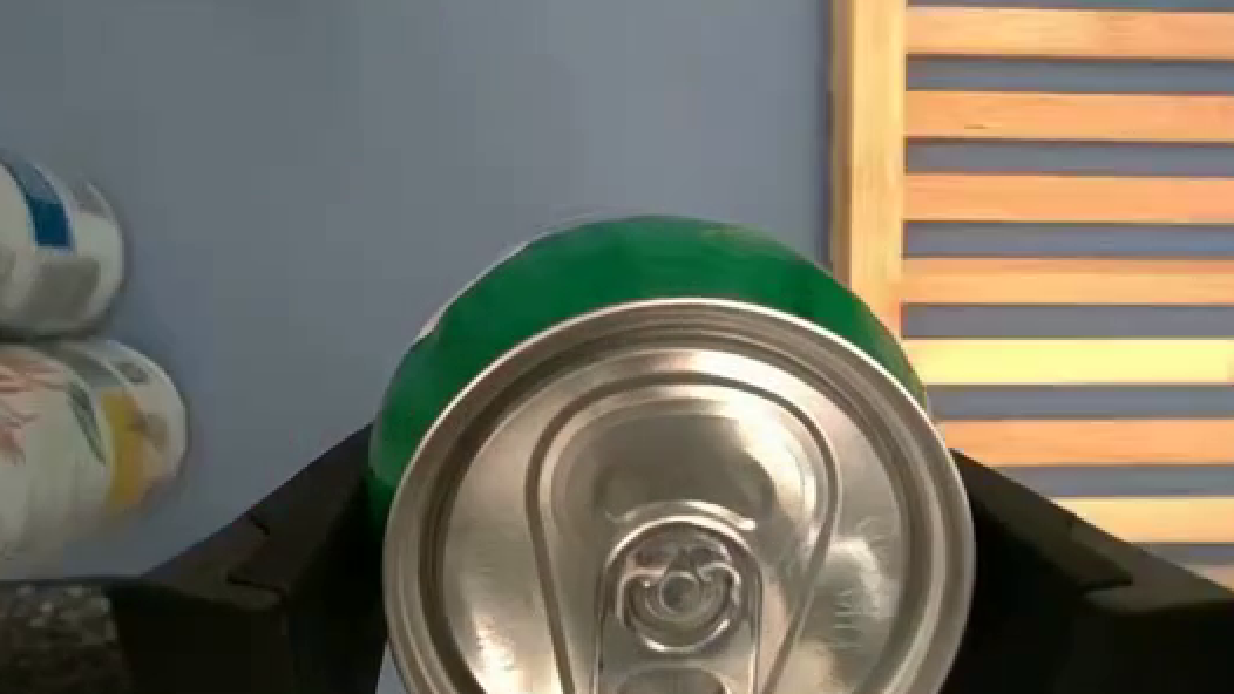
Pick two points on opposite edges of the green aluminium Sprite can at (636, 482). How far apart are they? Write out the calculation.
Real span ~ 5.6 cm
Opposite edges: (371, 482), (958, 482)
Apparent span = 958 - 371 = 587 px
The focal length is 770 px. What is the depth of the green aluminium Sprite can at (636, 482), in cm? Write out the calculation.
Depth = focal length * real span / apparent span = 770 * 5.6 / 587 = 7.3 cm
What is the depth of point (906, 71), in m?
0.256
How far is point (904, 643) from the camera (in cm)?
7.4
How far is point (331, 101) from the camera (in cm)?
24.3
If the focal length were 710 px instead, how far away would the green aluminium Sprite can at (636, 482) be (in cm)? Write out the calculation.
Depth = focal length * real span / apparent span = 710 * 5.6 / 587 = 6.8 cm
